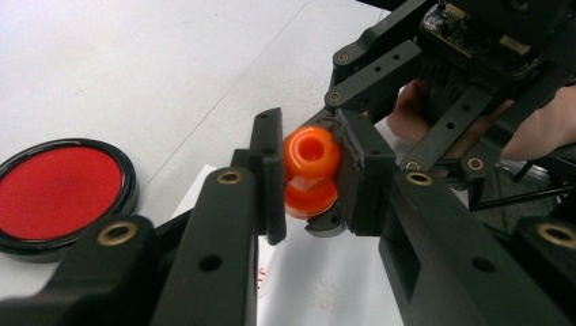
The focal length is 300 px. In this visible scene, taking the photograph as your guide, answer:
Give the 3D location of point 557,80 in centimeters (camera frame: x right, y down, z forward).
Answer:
(10.9, -3.3, 11.8)

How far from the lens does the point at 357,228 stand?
0.092m

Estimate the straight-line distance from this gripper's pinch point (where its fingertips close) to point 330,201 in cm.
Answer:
2.2

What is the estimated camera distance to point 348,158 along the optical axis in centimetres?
9.4

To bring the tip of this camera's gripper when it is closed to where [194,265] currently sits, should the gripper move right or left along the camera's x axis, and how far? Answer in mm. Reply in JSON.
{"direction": "left", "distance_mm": 22}

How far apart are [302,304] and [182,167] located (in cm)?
10.7

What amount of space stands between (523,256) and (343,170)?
0.053m

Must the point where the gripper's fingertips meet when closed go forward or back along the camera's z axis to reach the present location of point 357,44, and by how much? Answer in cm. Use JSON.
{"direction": "forward", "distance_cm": 4.4}

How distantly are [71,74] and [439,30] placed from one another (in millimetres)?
245

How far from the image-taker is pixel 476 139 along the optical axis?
12.0cm

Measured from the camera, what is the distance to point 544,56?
0.119m

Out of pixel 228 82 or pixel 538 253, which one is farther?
pixel 228 82

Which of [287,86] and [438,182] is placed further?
[287,86]

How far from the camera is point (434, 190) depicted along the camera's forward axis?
0.073 meters

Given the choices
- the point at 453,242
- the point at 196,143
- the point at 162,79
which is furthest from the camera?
the point at 162,79

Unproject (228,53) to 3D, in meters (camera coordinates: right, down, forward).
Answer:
(-0.055, -0.101, 0.271)

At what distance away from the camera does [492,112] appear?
0.128 metres

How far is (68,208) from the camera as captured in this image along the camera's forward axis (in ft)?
0.468

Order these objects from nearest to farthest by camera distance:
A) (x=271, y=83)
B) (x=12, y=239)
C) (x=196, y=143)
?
(x=12, y=239) < (x=196, y=143) < (x=271, y=83)

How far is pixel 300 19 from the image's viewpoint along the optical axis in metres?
0.339

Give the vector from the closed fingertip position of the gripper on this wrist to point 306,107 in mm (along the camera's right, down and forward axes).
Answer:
(10, -41, 135)

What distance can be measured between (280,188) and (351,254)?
0.101m

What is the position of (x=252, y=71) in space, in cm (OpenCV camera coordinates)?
(-3.2, -8.1, 26.1)

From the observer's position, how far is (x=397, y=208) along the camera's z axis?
7.6 centimetres

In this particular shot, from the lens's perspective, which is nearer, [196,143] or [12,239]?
[12,239]

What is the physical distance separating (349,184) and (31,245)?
0.461 ft
